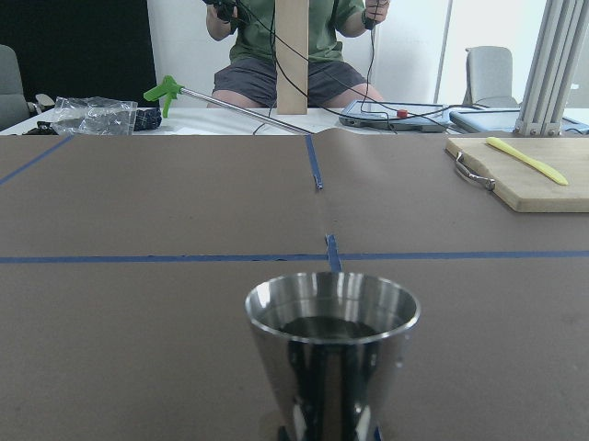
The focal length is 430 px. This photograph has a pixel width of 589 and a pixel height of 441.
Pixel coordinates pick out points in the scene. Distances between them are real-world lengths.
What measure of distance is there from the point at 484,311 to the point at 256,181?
0.325 metres

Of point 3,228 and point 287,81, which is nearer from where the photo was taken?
point 3,228

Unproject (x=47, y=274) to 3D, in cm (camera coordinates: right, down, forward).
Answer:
(-21.0, 4.4, 36.3)

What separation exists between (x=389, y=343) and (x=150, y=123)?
1.105m

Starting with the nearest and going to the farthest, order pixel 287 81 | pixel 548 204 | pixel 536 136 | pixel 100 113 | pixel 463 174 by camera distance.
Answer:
pixel 548 204 < pixel 463 174 < pixel 536 136 < pixel 100 113 < pixel 287 81

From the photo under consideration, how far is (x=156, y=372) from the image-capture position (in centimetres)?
26.6

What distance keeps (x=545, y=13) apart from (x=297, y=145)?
0.437 meters

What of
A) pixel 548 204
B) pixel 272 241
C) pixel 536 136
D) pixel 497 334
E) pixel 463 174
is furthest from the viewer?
pixel 536 136

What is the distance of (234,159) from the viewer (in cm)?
63.0

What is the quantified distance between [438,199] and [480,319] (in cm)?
21.5

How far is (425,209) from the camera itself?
0.481 metres

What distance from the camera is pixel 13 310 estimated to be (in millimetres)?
319

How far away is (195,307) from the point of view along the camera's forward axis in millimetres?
323

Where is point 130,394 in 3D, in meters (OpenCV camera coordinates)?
(-0.097, 0.101, 0.251)

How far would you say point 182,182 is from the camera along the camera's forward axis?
0.548 metres

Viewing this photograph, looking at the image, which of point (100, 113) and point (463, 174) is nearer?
point (463, 174)

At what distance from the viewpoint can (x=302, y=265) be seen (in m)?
0.375

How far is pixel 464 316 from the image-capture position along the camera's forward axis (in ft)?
1.035

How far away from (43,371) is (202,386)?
10.3 cm

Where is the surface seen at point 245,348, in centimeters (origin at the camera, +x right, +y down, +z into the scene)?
(-3.3, 8.4, 28.5)

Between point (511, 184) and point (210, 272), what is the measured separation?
363mm

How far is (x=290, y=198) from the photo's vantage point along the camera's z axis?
503 mm

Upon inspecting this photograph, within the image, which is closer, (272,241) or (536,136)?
(272,241)
